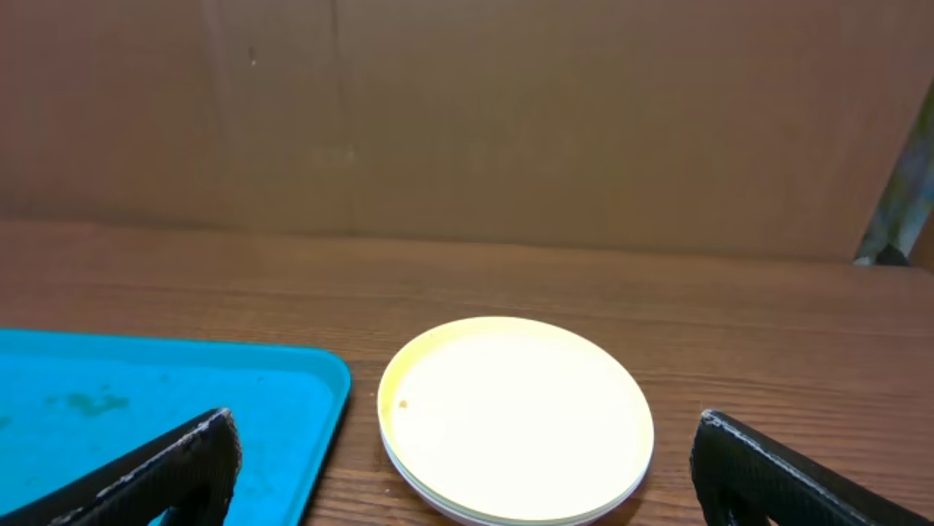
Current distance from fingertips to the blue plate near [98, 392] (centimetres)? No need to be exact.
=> 38 cm
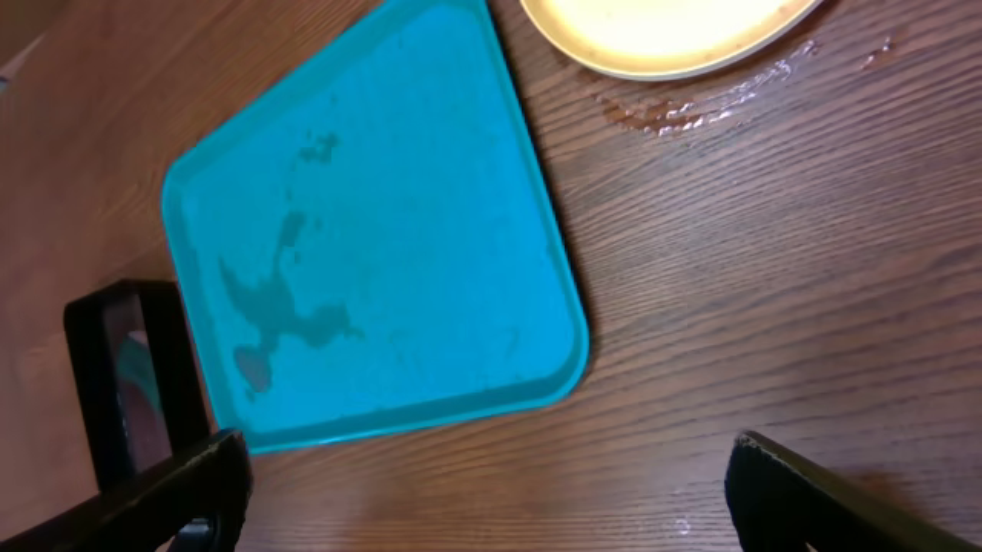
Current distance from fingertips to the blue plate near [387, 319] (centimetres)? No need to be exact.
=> 31 cm
